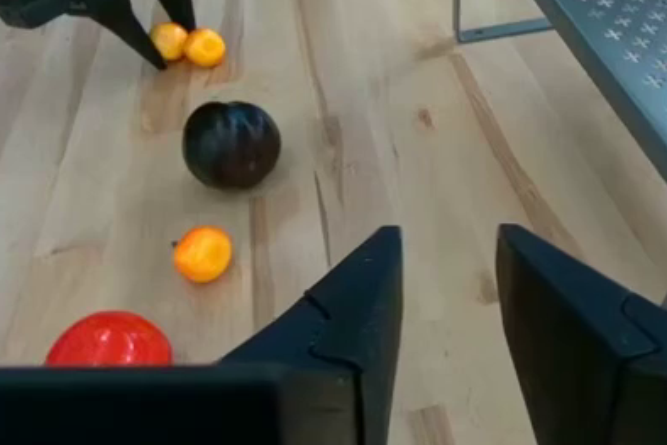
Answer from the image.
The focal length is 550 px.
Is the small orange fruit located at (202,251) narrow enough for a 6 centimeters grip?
Yes
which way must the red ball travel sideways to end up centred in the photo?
Right
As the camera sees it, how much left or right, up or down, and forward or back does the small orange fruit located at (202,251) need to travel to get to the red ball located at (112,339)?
Left: 2.1 centimeters, down: 3.1 centimeters, back: 5.5 centimeters
